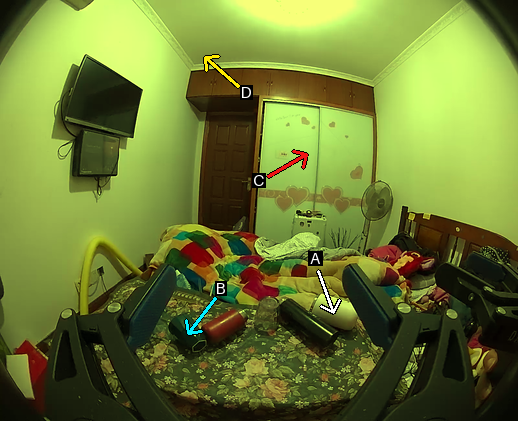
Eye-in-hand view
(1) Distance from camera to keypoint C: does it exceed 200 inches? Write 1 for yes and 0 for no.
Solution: 0
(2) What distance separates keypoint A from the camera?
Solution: 18.7 inches
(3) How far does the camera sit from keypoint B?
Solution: 14.9 inches
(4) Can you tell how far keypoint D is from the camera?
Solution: 79.2 inches
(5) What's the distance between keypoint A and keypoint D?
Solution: 114.5 inches
